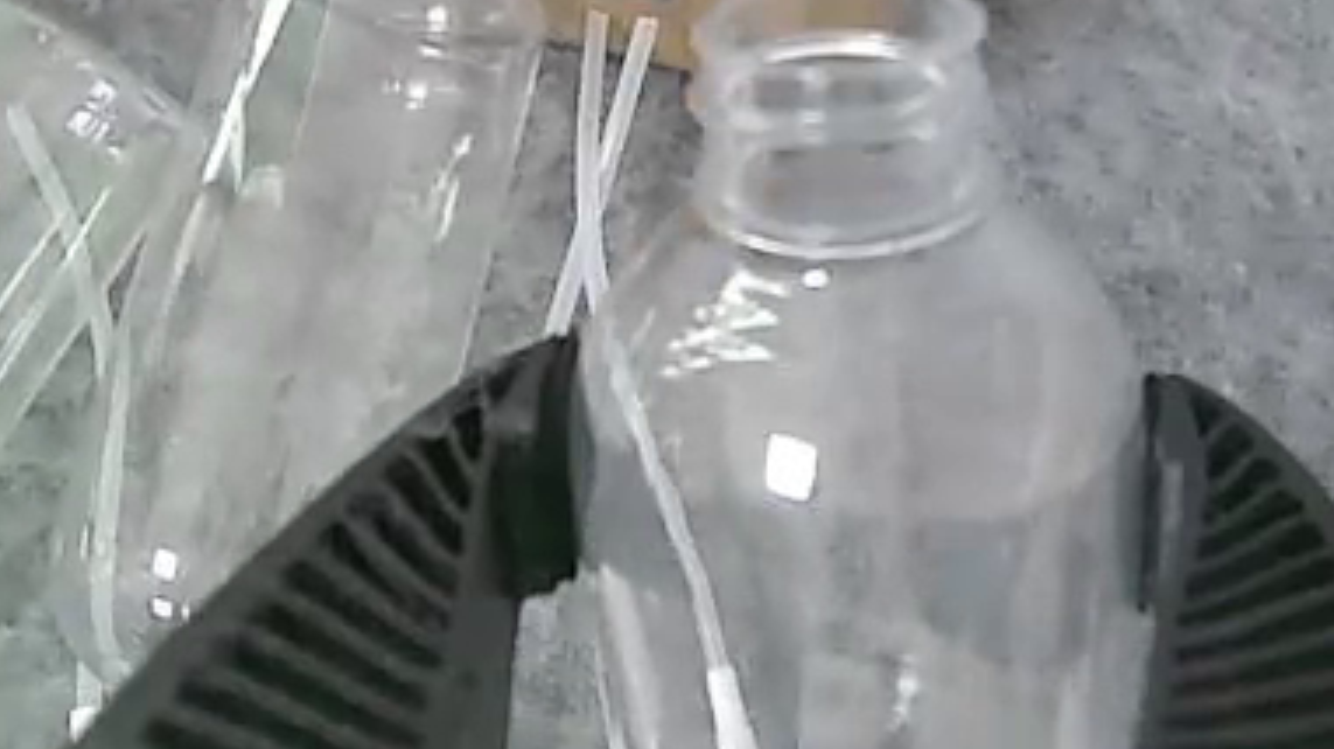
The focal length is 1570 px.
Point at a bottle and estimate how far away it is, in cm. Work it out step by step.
Location: (859, 393)
Endpoints: (589, 481), (1129, 481)
Apparent size = 1129 - 589 = 540 px
Physical size ≈ 4.2 cm
Distance from the camera = focal length · physical size / apparent size = 1570 · 4.2 / 540 = 12.2 cm
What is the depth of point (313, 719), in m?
0.091
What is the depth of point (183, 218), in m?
0.233
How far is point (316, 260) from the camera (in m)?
0.231
